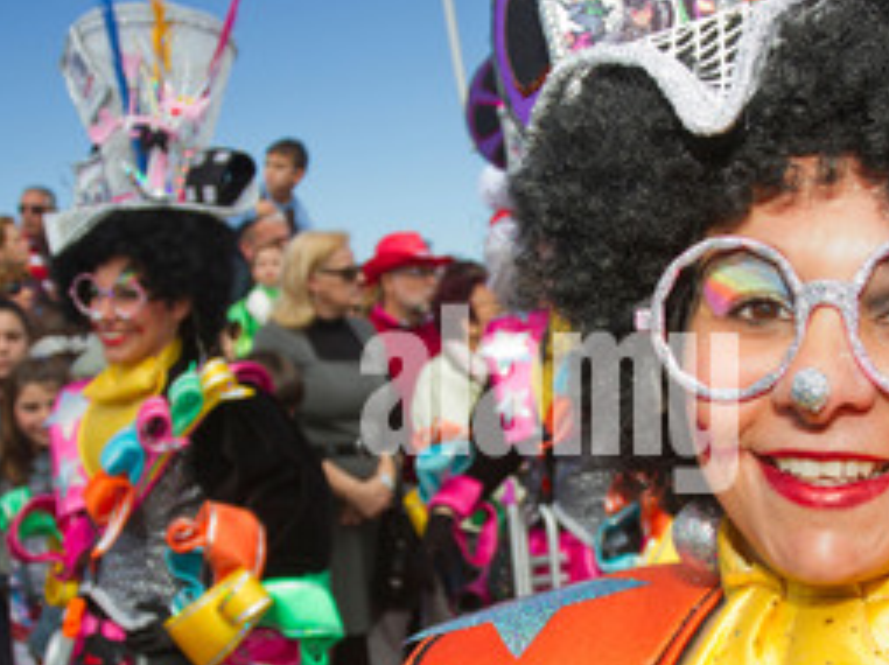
Camera distance of the silver sequin star at 533,610 (cm)? Digits only. 80.9
